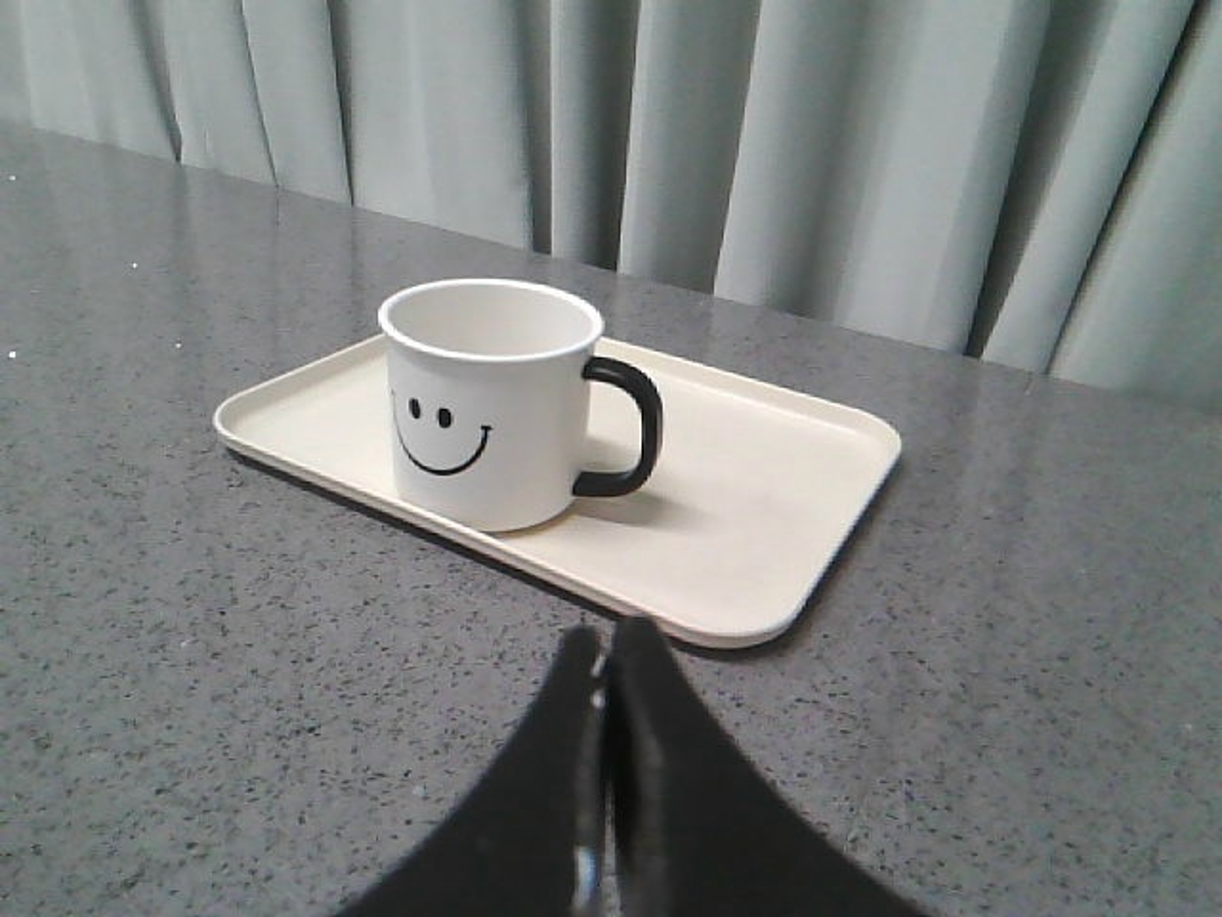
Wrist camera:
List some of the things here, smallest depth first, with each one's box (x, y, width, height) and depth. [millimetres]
- white smiley mug: [378, 279, 285, 252]; 362 mm
- beige rectangular tray: [214, 336, 687, 312]; 459 mm
- white curtain: [0, 0, 1222, 411]; 622 mm

